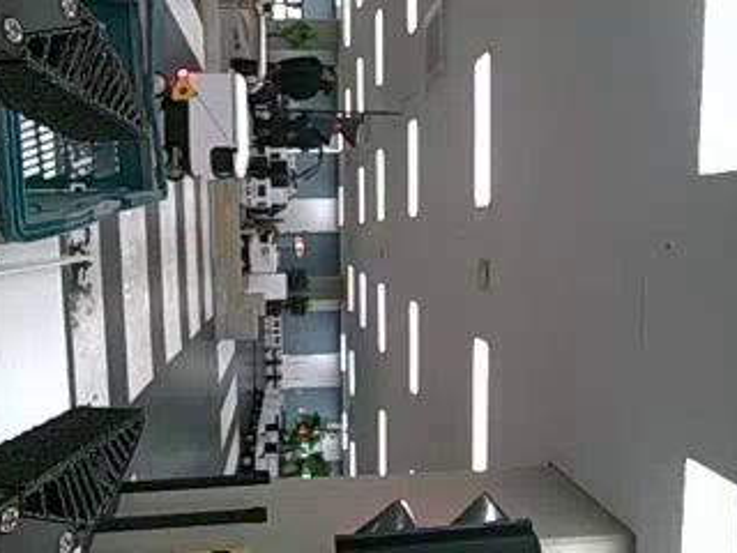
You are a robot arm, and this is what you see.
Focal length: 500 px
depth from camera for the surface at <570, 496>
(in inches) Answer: 115.4
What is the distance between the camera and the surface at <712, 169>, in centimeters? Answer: 206.2
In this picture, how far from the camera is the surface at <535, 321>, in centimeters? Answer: 354.2
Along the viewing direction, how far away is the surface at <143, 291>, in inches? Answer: 132.3
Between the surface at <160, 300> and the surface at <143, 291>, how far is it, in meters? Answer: 0.408
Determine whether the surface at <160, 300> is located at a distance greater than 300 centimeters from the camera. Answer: Yep
